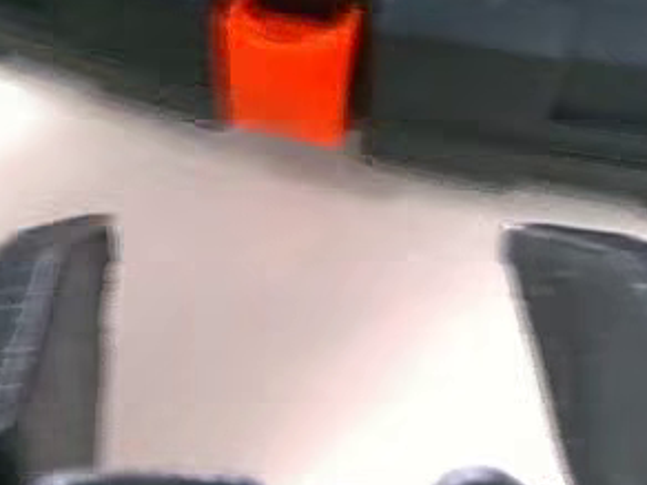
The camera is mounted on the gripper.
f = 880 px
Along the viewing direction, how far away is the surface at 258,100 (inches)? I'd say 7.7 inches.
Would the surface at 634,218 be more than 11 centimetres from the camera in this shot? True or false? true
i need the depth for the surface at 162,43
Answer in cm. 19.7 centimetres.
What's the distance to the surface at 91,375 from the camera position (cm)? Estimated at 8.9 centimetres.
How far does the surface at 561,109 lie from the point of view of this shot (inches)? 7.2 inches, roughly.
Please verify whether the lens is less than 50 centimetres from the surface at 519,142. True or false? true
